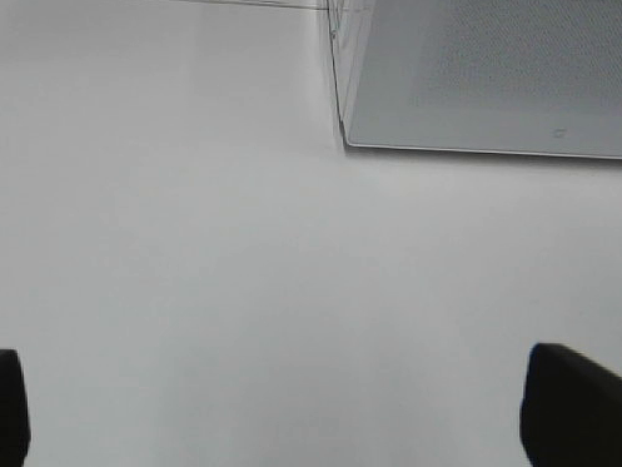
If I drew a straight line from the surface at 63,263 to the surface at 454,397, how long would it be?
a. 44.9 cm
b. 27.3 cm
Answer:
b.
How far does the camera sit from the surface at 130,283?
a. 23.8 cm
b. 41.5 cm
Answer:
b.
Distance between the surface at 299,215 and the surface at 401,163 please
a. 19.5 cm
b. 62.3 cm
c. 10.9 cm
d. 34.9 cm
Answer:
c.
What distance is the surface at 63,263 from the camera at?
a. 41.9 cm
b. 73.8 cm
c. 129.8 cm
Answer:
a.
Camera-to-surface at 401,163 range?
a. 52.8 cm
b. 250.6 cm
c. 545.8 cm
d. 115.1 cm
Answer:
a.
